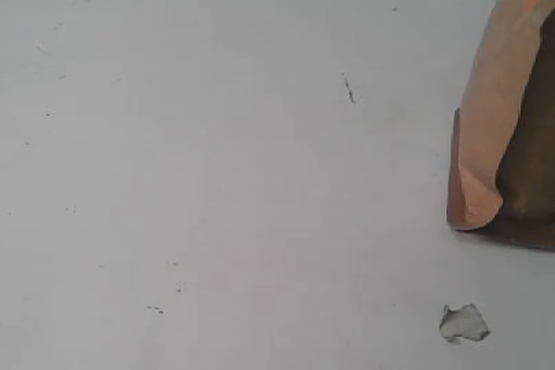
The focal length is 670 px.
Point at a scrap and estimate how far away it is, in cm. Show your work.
Position in the image: (463, 322)
Edge pixels: (438, 325), (485, 322)
Apparent size = √((485 − 438)² + (325 − 322)²) = 47 px
Actual size ≈ 2.0 cm
Distance from the camera = focal length × actual size ÷ apparent size = 670 × 2.0 ÷ 47 = 28.5 cm
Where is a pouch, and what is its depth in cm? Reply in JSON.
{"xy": [539, 123], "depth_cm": 29.5}
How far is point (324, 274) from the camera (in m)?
0.327
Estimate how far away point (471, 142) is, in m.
0.319
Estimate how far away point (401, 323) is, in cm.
30.0
